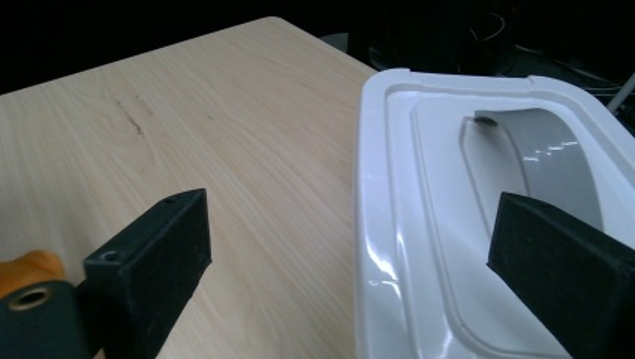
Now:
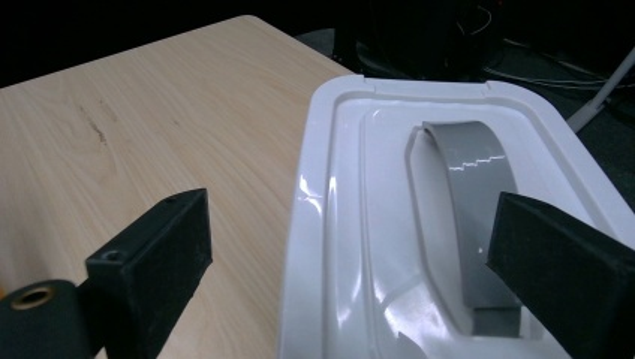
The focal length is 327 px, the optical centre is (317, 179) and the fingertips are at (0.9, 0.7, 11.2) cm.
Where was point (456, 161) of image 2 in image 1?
[529, 148]
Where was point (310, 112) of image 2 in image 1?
[363, 102]
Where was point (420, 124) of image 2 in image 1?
[470, 114]
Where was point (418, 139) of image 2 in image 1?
[469, 129]
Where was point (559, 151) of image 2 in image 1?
[609, 142]
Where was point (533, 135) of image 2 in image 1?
[580, 127]
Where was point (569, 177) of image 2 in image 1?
[622, 167]
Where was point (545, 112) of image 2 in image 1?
[591, 105]
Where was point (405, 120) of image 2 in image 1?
[454, 111]
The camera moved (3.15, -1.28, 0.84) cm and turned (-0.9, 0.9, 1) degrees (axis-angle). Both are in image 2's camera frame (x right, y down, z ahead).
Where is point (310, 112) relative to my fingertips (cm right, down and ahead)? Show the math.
Same point in image 1: (363, 102)
Lens distortion: small
Without the rotation = (363, 102) rotated by (0.9, -0.9, -1) degrees = (357, 96)
Parallax in x = 357 - 310 = 47 px
Pixels from centre = 357 - 317 = 40 px
Depth = (focal length * move right - pixels from centre * move ahead) / parallax = (327 * 3.15 - 40 * 0.84) / 47 = (1030.05 - 33.6) / 47 = 996.45 / 47 = 21.2 cm
Right of the camera = (x - centre x) * depth / focal length = (310 - 317) * 21.2 / 327 = -0.5 cm
Down from the camera = (y - centre y) * depth / focal length = (112 - 179) * 21.2 / 327 = -4.3 cm
Offset = (right, down, depth) - fingertips = (-0.5, -4.3, 21.2) - (0.9, 0.7, 11.2) = (-1.4, -5.0, 10.0) cm
Between the fingers? no
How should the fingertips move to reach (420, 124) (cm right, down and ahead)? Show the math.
Same point in image 1: (470, 114)
Lens distortion: small
Without the rotation = (470, 114) rotated by (0.9, -0.9, -1) degrees = (463, 107)
Parallax in x = 463 - 420 = 43 px
Pixels from centre = 463 - 317 = 146 px
Depth = (focal length * move right - pixels from centre * move ahead) / parallax = (327 * 3.15 - 146 * 0.84) / 43 = (1030.05 - 122.64) / 43 = 907.41 / 43 = 21.1 cm
Right of the camera = (x - centre x) * depth / focal length = (420 - 317) * 21.1 / 327 = 6.6 cm
Down from the camera = (y - centre y) * depth / focal length = (124 - 179) * 21.1 / 327 = -3.5 cm
Offset = (right, down, depth) - fingertips = (6.6, -3.5, 21.1) - (0.9, 0.7, 11.2) = (5.7, -4.2, 9.9) cm
Between the fingers? no
